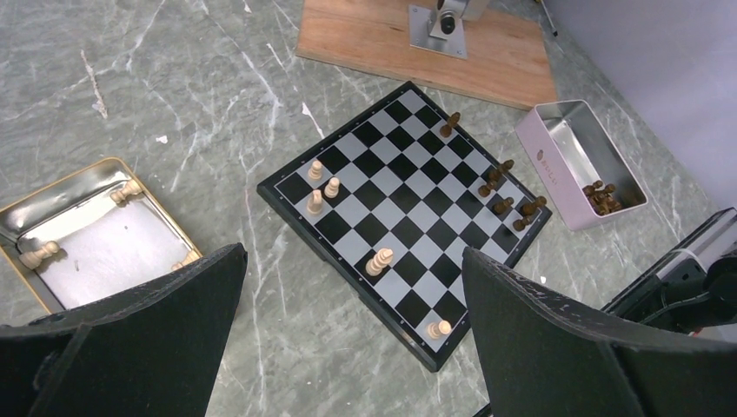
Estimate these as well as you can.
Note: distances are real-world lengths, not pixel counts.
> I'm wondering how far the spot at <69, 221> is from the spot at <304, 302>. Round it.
10 inches
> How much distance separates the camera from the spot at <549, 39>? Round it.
29 inches
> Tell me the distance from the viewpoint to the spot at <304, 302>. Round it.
16 inches
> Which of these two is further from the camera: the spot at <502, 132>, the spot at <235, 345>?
The spot at <502, 132>
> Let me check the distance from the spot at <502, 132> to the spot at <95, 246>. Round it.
22 inches
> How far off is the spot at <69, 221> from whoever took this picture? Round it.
14 inches
